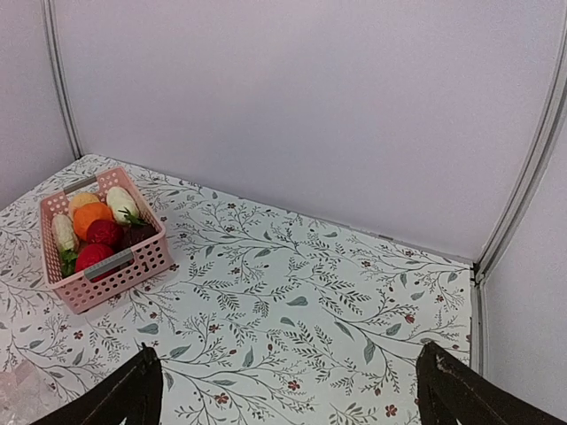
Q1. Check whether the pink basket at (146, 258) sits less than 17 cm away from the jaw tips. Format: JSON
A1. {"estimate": false}

